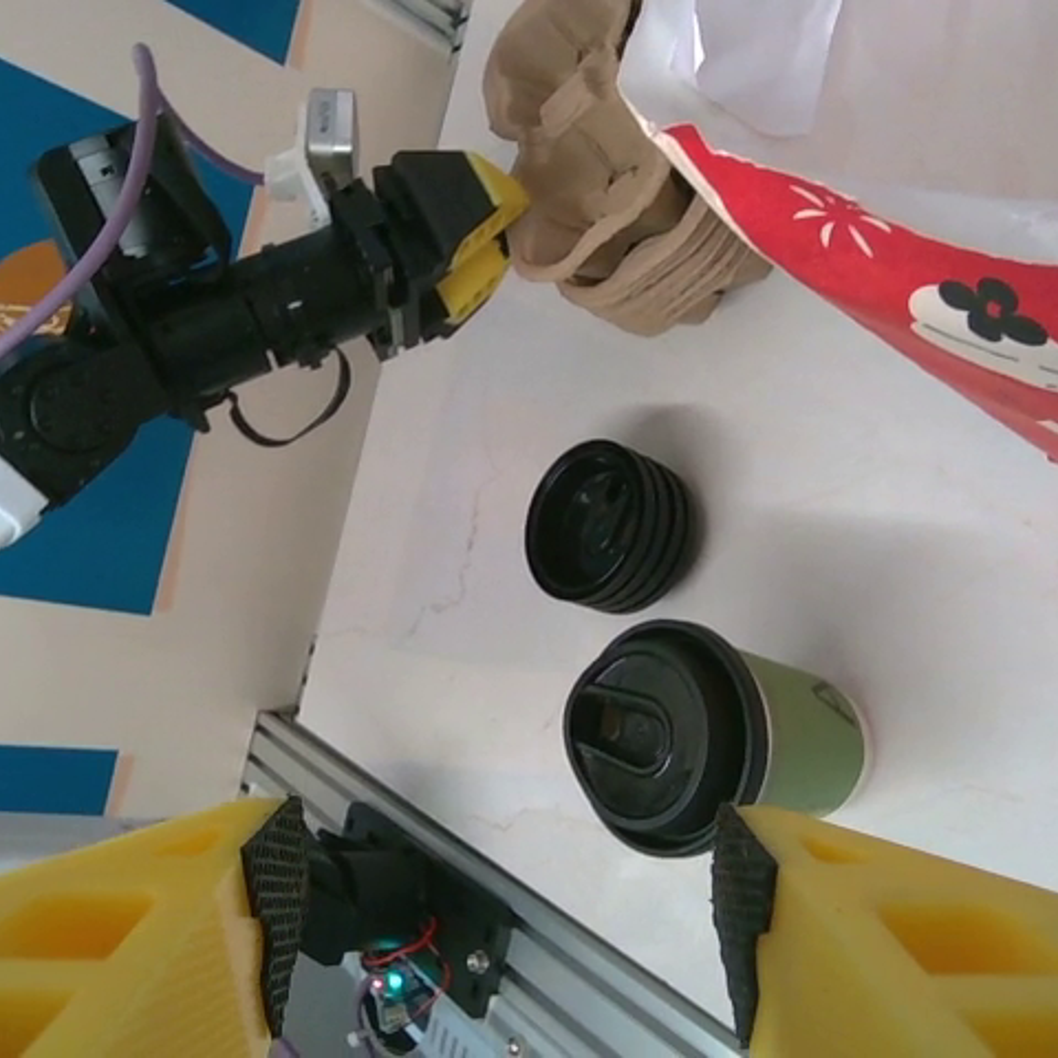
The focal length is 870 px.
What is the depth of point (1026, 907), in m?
0.067
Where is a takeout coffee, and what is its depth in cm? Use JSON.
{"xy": [713, 737], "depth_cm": 30.1}
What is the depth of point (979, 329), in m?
0.173
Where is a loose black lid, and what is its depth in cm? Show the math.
Pixel: (609, 527)
Opposite edges: (586, 606), (638, 452)
Apparent size = √((638 − 586)² + (606 − 452)²) = 163 px
Actual size ≈ 8.5 cm
Distance from the camera = focal length × actual size / apparent size = 870 × 8.5 / 163 = 45.4 cm
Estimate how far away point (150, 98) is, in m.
0.365
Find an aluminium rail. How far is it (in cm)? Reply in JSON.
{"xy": [596, 953], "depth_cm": 47.3}
